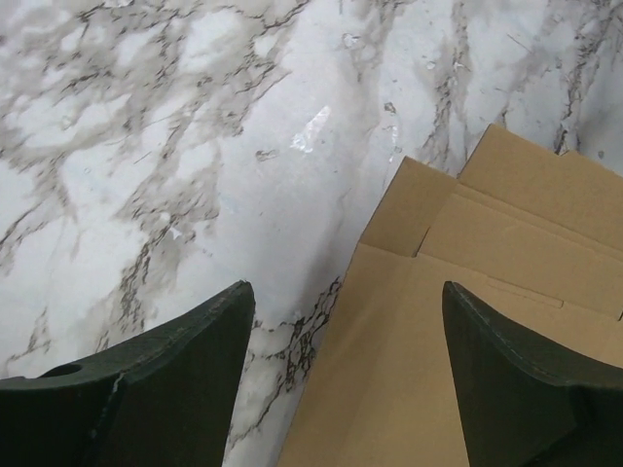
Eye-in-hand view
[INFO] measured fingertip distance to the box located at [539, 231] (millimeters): 101
